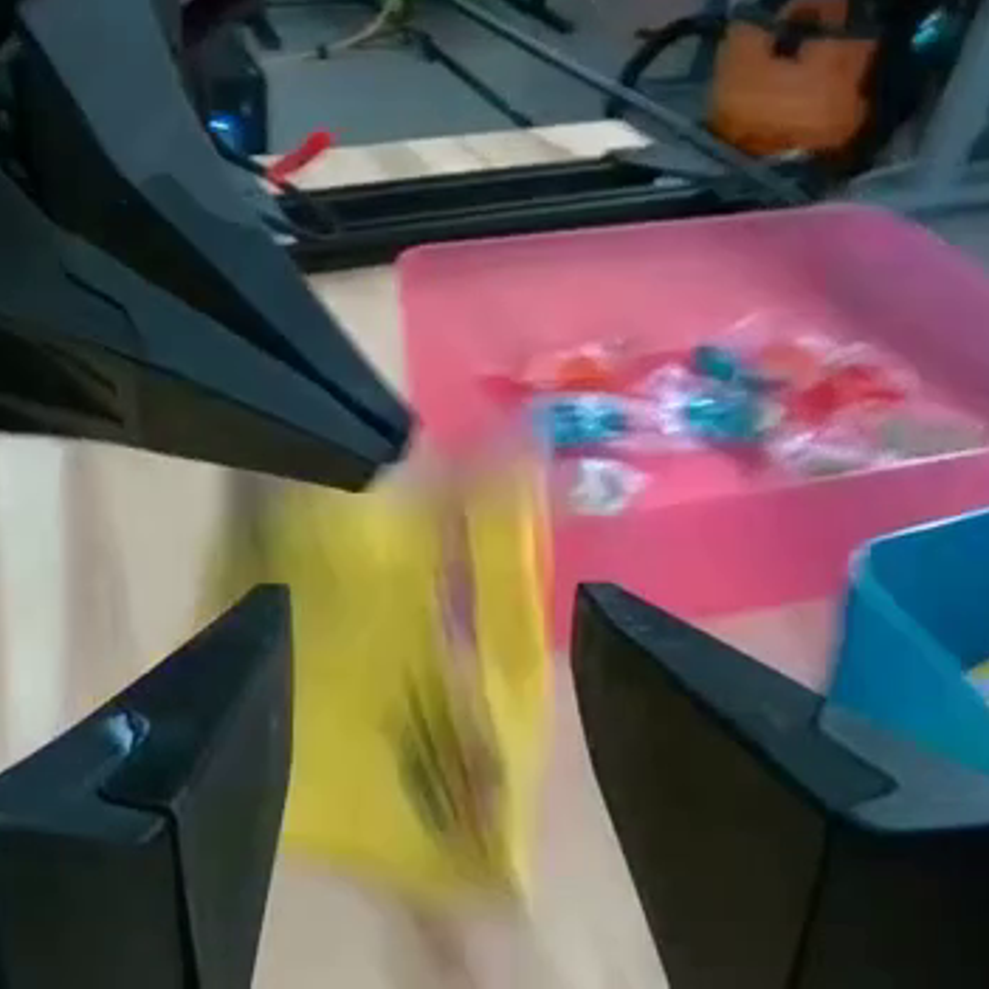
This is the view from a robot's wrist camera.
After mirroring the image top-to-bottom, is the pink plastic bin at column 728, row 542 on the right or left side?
Right
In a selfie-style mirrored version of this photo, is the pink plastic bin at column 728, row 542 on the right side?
No
